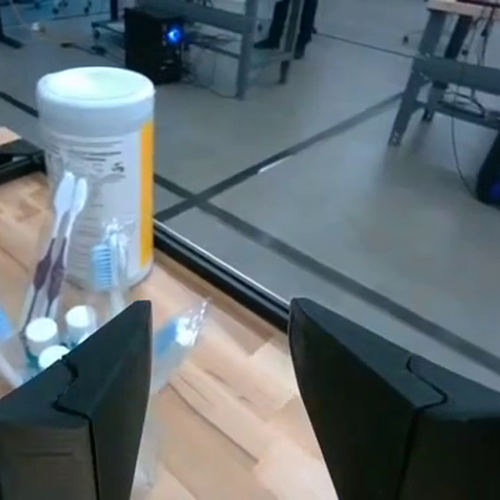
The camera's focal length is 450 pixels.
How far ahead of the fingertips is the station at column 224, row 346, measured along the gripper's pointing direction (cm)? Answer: 29.0 cm.
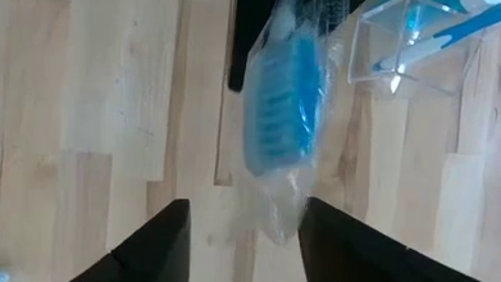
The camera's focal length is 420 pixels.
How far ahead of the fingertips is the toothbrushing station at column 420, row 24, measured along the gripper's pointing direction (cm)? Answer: 24.6 cm.
